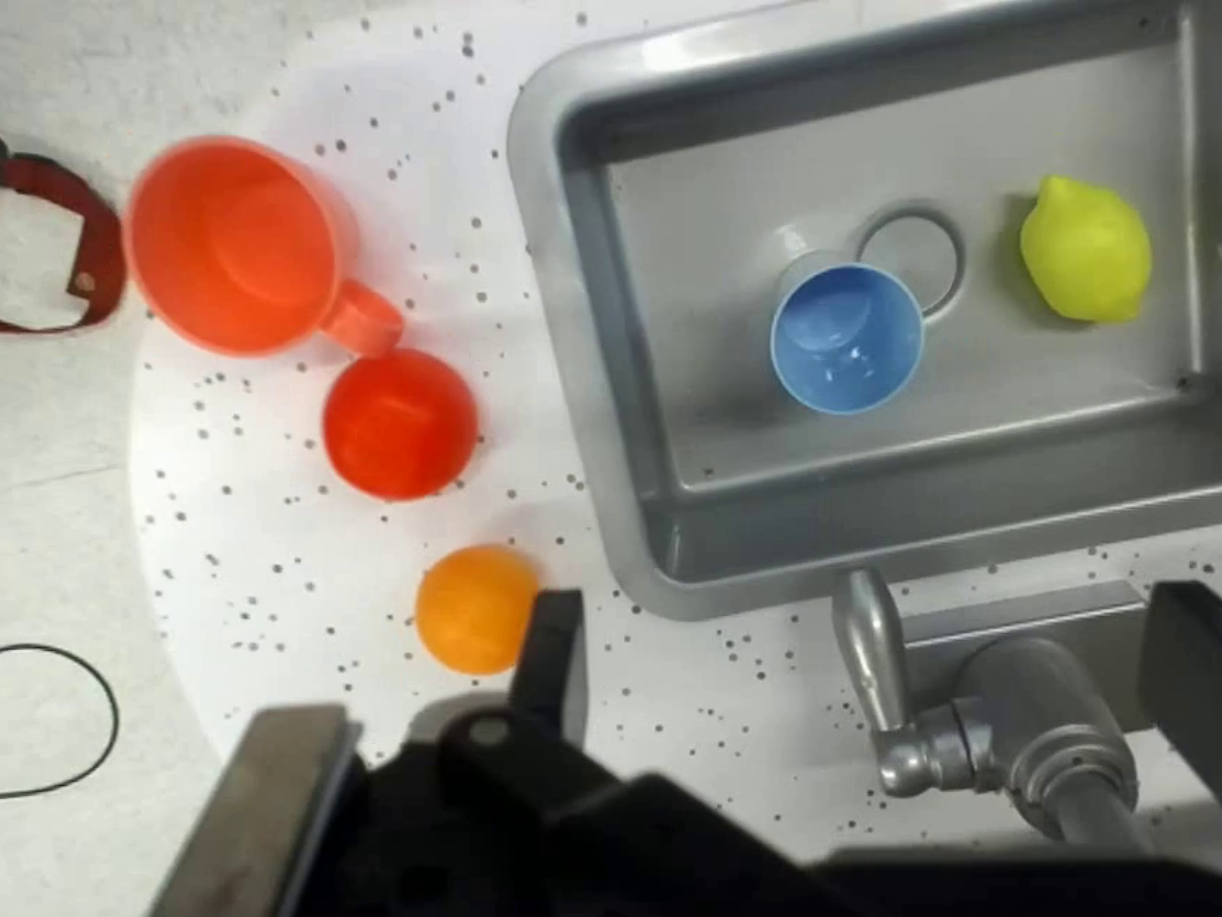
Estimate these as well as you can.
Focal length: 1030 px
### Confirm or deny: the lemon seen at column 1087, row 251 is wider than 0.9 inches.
yes

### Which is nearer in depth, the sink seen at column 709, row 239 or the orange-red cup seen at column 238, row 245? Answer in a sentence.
The orange-red cup is closer to the camera.

